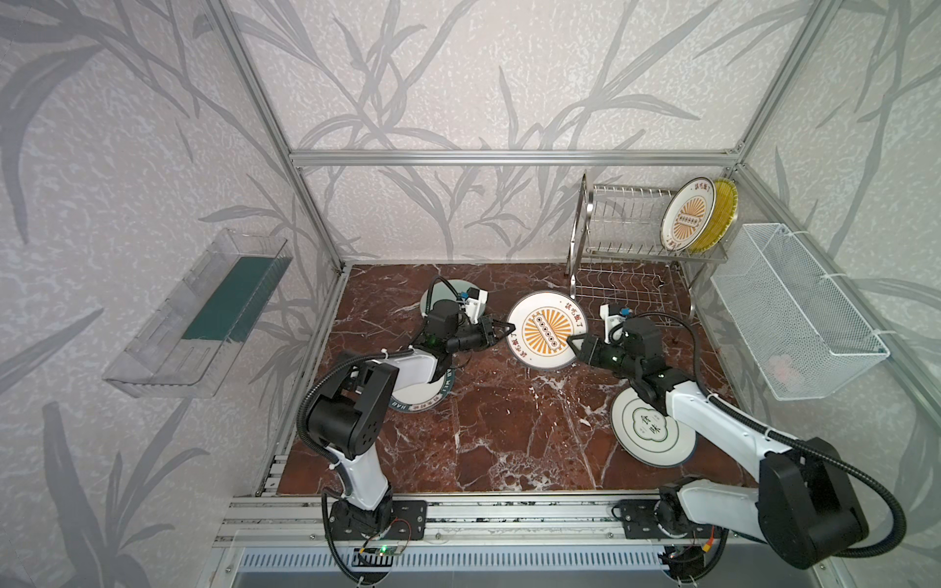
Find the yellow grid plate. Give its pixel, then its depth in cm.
(727, 198), 80.7 cm
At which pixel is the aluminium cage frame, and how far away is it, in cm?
(297, 159), 96.1 cm
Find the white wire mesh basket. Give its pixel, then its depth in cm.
(820, 349), 61.2 cm
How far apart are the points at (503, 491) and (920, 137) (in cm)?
98.1
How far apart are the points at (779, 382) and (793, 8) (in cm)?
77.0
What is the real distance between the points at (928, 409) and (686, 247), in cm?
45.1
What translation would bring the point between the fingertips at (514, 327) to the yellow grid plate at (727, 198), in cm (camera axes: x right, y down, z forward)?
47.1, -29.6, -8.2
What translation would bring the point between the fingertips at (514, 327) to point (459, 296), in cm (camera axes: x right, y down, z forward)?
-13.2, -7.6, -2.2
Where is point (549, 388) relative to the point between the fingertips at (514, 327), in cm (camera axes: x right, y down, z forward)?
9.5, 16.7, 6.0
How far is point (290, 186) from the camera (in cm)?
100.3
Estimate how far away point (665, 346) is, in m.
1.035
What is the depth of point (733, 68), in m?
0.829
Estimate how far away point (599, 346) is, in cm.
76.7
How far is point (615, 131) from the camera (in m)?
0.943
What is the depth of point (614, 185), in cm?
105.9
